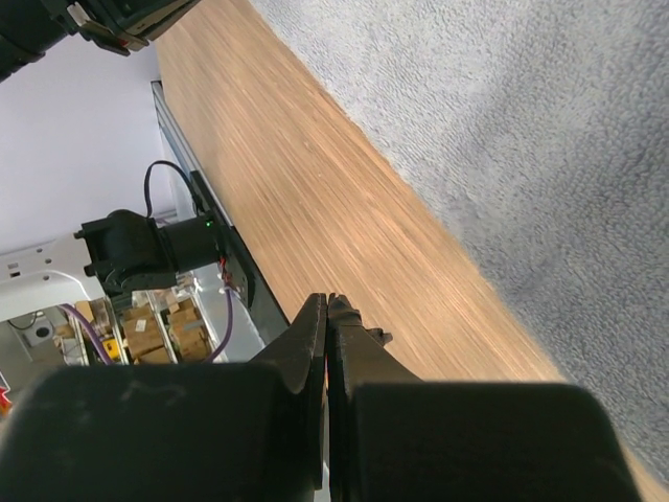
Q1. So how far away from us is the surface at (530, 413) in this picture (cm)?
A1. 3.2 cm.

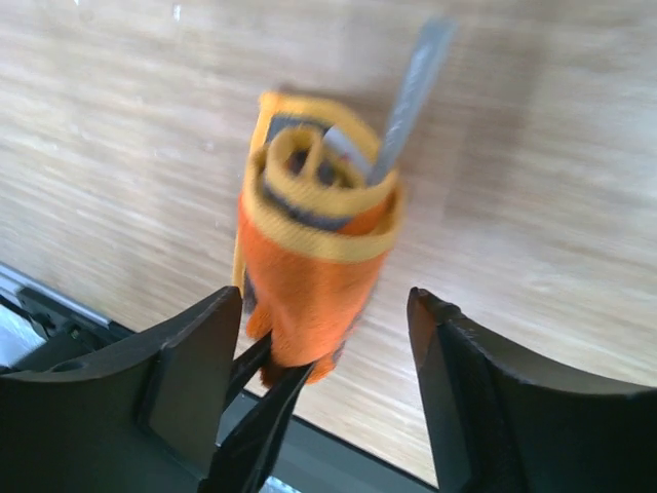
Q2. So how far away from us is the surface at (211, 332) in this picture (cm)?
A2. 11.3 cm.

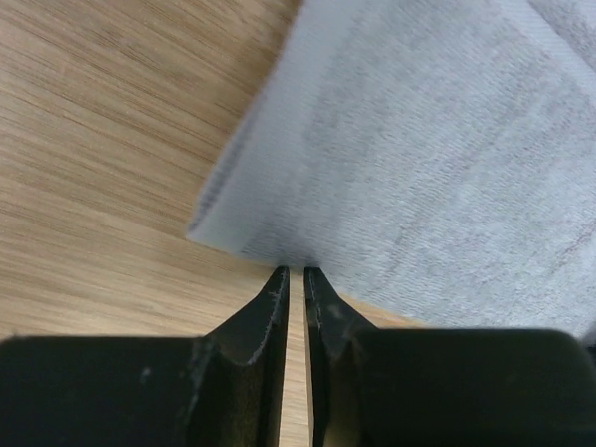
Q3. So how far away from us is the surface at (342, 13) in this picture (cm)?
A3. 11.1 cm.

